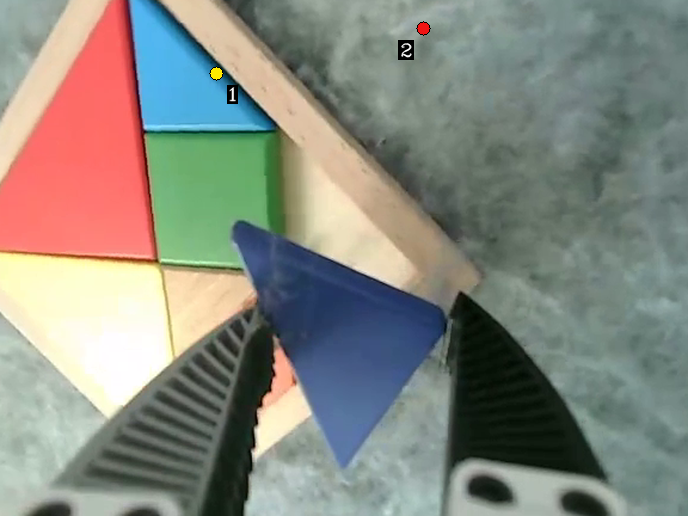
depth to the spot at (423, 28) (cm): 12
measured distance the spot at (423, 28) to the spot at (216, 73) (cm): 5
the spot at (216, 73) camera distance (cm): 13
